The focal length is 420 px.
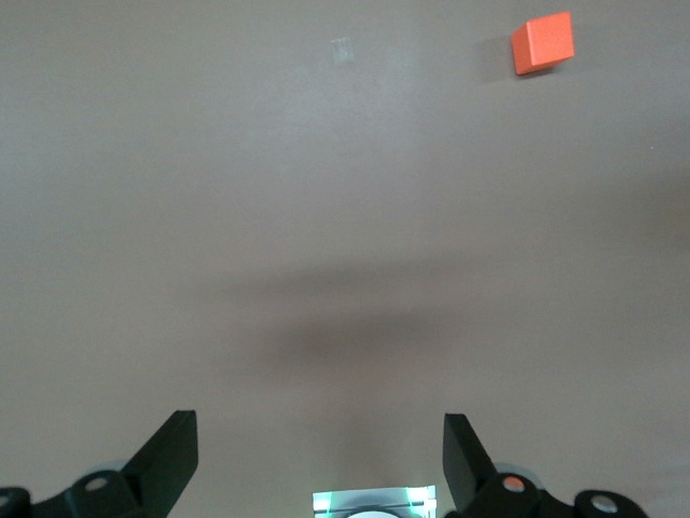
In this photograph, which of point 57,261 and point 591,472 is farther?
point 591,472

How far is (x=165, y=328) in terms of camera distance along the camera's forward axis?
59.3cm

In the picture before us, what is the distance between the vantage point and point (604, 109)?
0.53m

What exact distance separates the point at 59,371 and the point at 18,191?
260mm

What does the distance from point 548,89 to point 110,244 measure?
0.61 metres

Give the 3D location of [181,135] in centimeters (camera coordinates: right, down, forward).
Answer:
(-21.5, -16.5, 53.6)

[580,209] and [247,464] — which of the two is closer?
[580,209]

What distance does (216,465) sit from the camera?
643mm

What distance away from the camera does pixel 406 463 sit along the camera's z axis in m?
0.65

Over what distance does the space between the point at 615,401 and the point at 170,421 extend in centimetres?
69.0

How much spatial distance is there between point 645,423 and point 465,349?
311 millimetres

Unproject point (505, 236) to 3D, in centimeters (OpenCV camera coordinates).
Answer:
(21.4, -3.7, 56.9)

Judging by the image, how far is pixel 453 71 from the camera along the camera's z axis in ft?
1.72

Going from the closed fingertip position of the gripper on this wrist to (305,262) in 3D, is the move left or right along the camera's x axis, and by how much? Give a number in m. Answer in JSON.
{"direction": "left", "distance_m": 0.048}

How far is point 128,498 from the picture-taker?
99 mm

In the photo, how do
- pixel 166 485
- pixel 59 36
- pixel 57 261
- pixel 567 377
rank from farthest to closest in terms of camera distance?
pixel 567 377 → pixel 57 261 → pixel 59 36 → pixel 166 485

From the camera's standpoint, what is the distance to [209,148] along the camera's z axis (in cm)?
54.0

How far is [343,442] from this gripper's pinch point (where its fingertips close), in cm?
51.7

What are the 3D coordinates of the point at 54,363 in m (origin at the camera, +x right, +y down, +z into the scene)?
(-0.428, 0.145, 0.603)

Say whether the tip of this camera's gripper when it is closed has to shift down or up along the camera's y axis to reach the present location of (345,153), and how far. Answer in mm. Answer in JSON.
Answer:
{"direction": "up", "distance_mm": 205}

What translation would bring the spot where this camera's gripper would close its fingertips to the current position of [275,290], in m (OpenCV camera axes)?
(-0.091, -0.025, 0.418)

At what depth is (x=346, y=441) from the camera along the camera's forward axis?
63.6 cm

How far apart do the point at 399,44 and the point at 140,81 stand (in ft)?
1.07

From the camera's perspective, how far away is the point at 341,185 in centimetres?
55.2

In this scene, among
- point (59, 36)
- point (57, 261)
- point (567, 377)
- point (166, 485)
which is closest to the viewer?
point (166, 485)

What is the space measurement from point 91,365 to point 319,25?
0.56m

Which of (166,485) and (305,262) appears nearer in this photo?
(166,485)
